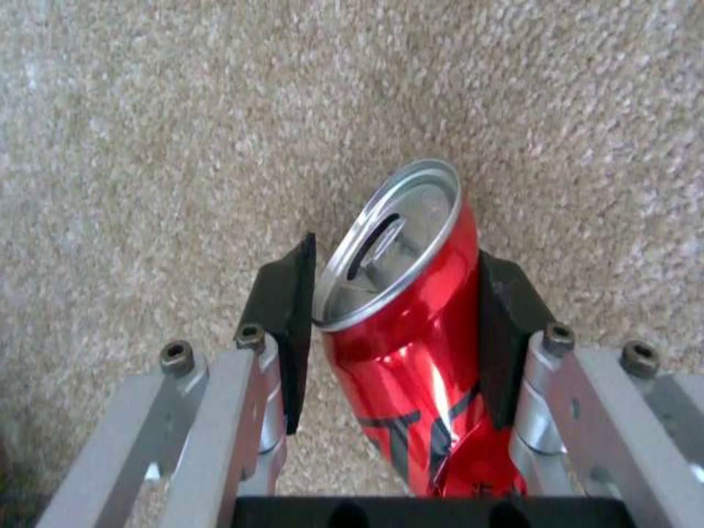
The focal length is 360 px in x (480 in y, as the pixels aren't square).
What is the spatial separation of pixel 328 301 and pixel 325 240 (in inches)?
2.05

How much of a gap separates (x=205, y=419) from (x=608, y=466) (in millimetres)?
72

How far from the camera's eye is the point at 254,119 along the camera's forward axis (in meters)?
0.168

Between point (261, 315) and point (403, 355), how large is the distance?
0.049 metres

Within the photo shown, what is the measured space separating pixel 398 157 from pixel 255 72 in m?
0.074

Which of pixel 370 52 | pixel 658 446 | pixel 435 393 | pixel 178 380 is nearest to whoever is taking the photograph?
pixel 658 446

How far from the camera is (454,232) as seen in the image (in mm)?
112

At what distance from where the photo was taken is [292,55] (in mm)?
165

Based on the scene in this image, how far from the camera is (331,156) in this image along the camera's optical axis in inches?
6.63

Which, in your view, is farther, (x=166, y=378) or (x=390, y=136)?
(x=390, y=136)

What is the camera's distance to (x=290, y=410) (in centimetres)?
9.6

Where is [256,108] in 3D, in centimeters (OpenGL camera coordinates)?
(-4.5, 5.7, -16.8)

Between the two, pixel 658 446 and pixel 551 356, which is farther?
pixel 551 356

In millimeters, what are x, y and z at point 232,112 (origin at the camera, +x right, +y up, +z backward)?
(-56, 55, -168)

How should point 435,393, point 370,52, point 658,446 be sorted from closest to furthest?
1. point 658,446
2. point 435,393
3. point 370,52

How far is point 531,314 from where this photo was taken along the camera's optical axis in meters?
0.093

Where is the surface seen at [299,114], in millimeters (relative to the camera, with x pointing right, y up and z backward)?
(-25, 54, -168)

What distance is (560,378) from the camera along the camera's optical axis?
78mm

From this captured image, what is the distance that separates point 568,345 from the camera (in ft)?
0.265

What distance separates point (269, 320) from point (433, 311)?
2.05 inches

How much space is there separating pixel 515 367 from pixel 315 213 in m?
0.109

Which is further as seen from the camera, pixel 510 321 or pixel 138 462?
pixel 510 321

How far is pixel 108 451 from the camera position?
0.062 metres
